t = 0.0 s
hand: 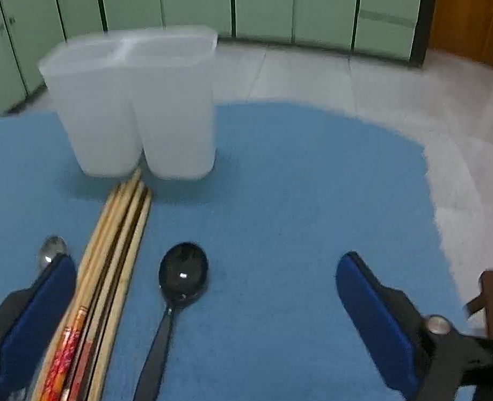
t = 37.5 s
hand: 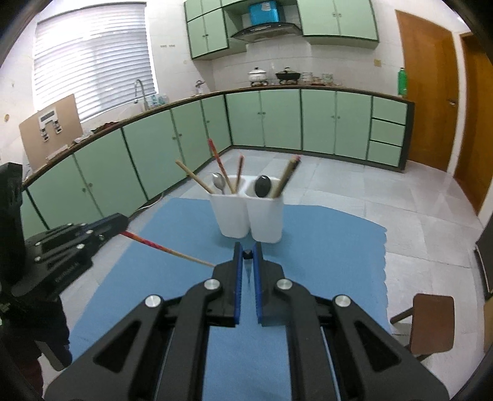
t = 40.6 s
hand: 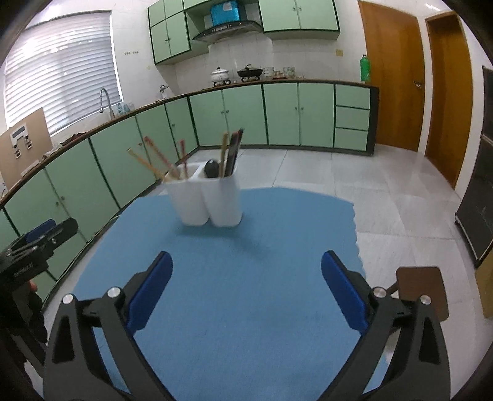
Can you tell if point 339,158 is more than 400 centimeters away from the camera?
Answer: No.
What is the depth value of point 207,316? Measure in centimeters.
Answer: Approximately 24 centimeters.
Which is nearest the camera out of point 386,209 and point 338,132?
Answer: Point 386,209.
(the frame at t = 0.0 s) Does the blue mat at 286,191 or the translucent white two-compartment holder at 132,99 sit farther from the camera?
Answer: The blue mat.
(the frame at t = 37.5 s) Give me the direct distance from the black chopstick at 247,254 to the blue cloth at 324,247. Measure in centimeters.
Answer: Approximately 30 centimeters.
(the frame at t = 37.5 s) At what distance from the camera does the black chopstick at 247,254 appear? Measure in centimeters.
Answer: Approximately 12 centimeters.
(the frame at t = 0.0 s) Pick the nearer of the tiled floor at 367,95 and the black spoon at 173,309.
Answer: The black spoon.
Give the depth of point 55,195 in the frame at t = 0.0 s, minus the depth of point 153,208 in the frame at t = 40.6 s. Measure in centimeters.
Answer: -21 centimeters.
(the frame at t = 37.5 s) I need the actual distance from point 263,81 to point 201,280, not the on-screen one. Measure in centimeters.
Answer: Approximately 225 centimeters.
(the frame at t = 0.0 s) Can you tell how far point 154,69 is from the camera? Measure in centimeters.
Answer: Approximately 22 centimeters.
